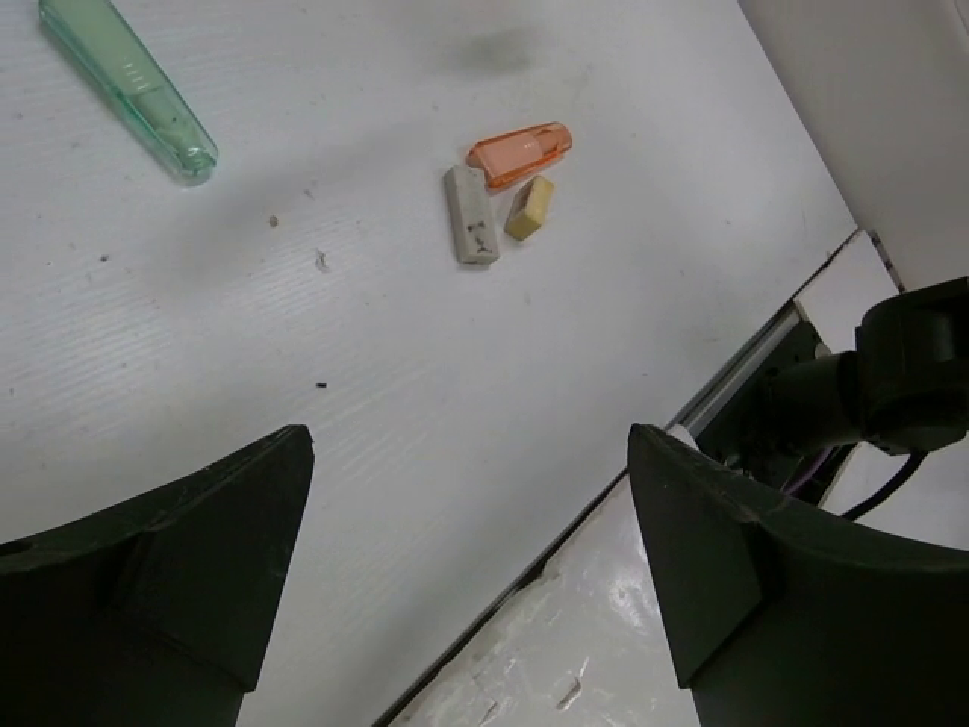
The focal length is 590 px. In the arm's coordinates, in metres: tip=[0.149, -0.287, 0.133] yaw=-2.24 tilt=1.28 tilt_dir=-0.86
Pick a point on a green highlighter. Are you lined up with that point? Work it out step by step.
Green highlighter: pixel (93, 29)
Where the gripper would land if it went straight down: (317, 496)
Offset right in the picture ≈ -0.114 m
Offset up in the picture ≈ 0.175 m
Picture right, in the arm's axes = (cos(yaw), sin(yaw)) = (cos(-2.24), sin(-2.24)) = (-0.620, -0.784)
Picture up, in the arm's axes = (-sin(yaw), cos(yaw)) = (0.784, -0.620)
Move = offset right · picture right + offset up · picture up = -0.114 · (-0.620, -0.784) + 0.175 · (0.784, -0.620) = (0.208, -0.019) m
Goal = tip + move = (0.149, -0.287) + (0.208, -0.019) = (0.357, -0.306) m
Distance to move = √(0.208² + (-0.019)²) = 0.209 m
Lined up (within 0.02 m)? 0.209 ≥ 0.02, so no
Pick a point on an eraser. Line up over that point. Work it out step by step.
Eraser: pixel (476, 241)
Where the gripper would land if it went straight down: (317, 496)
Offset right in the picture ≈ 0.069 m
Offset up in the picture ≈ 0.139 m
Picture right, in the arm's axes = (cos(yaw), sin(yaw)) = (cos(-2.24), sin(-2.24)) = (-0.620, -0.784)
Picture up, in the arm's axes = (-sin(yaw), cos(yaw)) = (0.784, -0.620)
Move = offset right · picture right + offset up · picture up = 0.069 · (-0.620, -0.784) + 0.139 · (0.784, -0.620) = (0.066, -0.140) m
Goal = tip + move = (0.149, -0.287) + (0.066, -0.140) = (0.215, -0.427) m
Distance to move = √(0.066² + (-0.140)²) = 0.155 m
Lined up to begin with (within 0.02 m)? 0.155 ≥ 0.02, so no
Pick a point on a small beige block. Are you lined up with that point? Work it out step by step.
Small beige block: pixel (530, 208)
Where the gripper would land if it went straight down: (317, 496)
Offset right in the picture ≈ 0.098 m
Offset up in the picture ≈ 0.163 m
Picture right, in the arm's axes = (cos(yaw), sin(yaw)) = (cos(-2.24), sin(-2.24)) = (-0.620, -0.784)
Picture up, in the arm's axes = (-sin(yaw), cos(yaw)) = (0.784, -0.620)
Move = offset right · picture right + offset up · picture up = 0.098 · (-0.620, -0.784) + 0.163 · (0.784, -0.620) = (0.067, -0.178) m
Goal = tip + move = (0.149, -0.287) + (0.067, -0.178) = (0.216, -0.465) m
Distance to move = √(0.067² + (-0.178)²) = 0.190 m
Lined up (within 0.02 m)? 0.190 ≥ 0.02, so no
